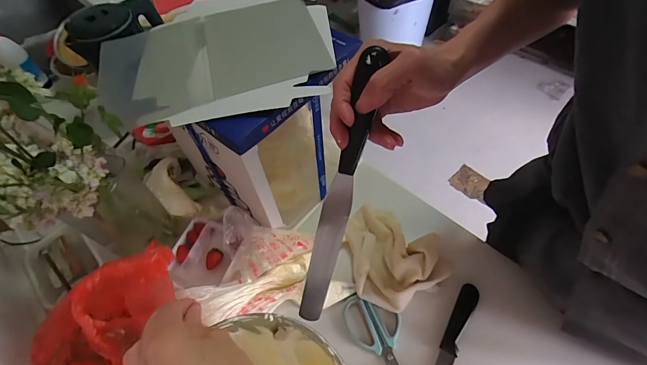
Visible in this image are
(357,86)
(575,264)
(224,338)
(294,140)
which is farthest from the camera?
(294,140)

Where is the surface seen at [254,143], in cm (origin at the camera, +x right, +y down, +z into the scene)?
(-9.2, -5.2, 45.2)

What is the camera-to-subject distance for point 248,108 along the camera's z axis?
44.3 centimetres

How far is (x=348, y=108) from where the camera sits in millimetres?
314

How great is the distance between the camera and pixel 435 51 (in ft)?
1.039

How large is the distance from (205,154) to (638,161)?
21.34 inches

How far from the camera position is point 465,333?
0.549 metres

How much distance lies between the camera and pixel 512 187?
51.9 centimetres

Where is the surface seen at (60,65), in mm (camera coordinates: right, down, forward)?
(-726, -322, 944)

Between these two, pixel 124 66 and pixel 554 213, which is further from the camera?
pixel 124 66

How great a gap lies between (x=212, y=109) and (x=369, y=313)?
1.344 ft

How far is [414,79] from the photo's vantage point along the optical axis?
30.3 centimetres

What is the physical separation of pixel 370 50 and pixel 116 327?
0.452m

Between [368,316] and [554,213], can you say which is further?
[368,316]

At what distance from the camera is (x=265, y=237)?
62.0cm

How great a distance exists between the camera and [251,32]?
0.657m

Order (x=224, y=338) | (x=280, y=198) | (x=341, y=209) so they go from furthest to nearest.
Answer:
(x=280, y=198) > (x=341, y=209) > (x=224, y=338)

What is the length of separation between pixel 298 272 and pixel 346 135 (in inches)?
14.85

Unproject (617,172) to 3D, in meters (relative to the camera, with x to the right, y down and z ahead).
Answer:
(0.216, -0.007, 0.252)

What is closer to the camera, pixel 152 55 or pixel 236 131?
pixel 236 131

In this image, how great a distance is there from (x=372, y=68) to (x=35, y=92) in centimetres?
43.2

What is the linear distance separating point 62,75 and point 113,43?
1.713 ft

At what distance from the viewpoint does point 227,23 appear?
0.600 metres
